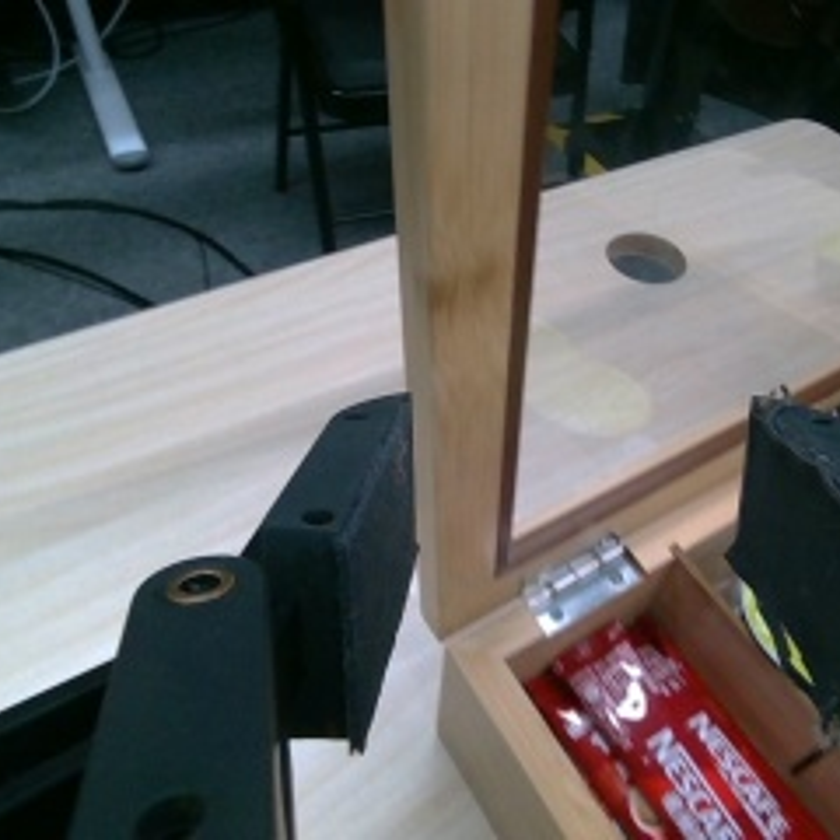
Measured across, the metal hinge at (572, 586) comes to 1.7 cm.
